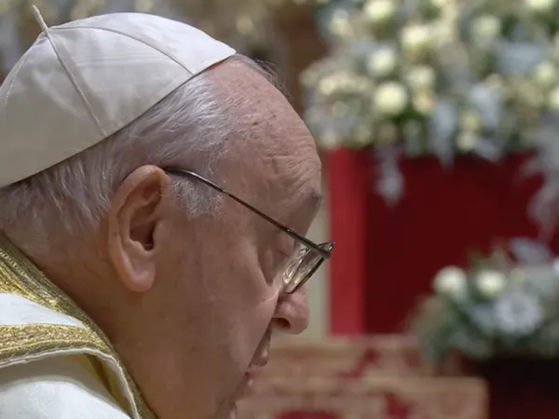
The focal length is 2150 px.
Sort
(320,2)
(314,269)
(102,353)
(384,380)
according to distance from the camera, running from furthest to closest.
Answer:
(320,2) > (384,380) > (314,269) > (102,353)

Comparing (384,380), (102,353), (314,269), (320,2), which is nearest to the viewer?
(102,353)

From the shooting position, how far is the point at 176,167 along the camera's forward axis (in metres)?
2.50

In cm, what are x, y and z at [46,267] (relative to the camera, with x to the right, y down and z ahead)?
(-28, 7, 255)

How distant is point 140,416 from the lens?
99.0 inches

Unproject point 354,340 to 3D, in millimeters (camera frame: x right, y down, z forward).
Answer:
(221, 386, 6344)

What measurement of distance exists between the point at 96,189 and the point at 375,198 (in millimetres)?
4129

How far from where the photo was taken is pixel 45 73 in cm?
266

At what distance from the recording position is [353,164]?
6.72 metres

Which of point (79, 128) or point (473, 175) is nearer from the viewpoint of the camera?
point (79, 128)

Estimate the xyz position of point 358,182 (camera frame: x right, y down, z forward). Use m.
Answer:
(0.24, -0.09, 6.68)

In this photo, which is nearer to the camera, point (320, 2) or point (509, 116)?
point (509, 116)

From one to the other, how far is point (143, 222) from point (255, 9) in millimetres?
6354

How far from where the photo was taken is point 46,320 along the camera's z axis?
2.26 meters

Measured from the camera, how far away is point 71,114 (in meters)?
2.58

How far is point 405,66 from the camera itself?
6817mm

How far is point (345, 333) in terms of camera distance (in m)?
6.62

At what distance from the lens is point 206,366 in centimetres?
260

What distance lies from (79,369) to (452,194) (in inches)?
165

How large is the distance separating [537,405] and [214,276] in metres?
3.67

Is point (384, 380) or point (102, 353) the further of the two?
point (384, 380)

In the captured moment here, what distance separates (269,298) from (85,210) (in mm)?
313

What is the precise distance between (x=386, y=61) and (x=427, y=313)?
0.98m
